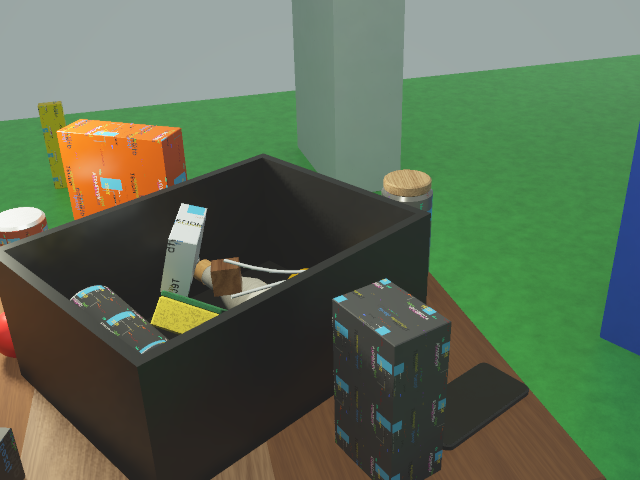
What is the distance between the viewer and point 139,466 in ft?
2.23

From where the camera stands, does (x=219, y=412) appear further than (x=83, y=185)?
No

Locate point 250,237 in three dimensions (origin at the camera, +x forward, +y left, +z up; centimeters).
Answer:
(105.4, 10.2, 0.4)

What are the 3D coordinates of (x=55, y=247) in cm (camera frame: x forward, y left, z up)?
(83.3, 30.6, -0.9)

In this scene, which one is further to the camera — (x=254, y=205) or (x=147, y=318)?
(x=254, y=205)

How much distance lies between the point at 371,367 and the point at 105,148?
57.3 centimetres

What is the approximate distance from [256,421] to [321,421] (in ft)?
0.27

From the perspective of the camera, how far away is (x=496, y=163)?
394.9cm

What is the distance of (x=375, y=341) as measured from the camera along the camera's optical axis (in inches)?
24.69

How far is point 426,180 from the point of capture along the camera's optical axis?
98.6 cm

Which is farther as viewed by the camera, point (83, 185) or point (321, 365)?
point (83, 185)

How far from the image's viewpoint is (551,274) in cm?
288.2

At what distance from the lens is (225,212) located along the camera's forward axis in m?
1.00

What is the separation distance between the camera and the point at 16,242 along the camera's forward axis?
31.73 inches

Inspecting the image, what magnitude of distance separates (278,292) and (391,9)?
2.80m

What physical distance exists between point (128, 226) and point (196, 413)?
315mm

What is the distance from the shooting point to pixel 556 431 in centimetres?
76.1
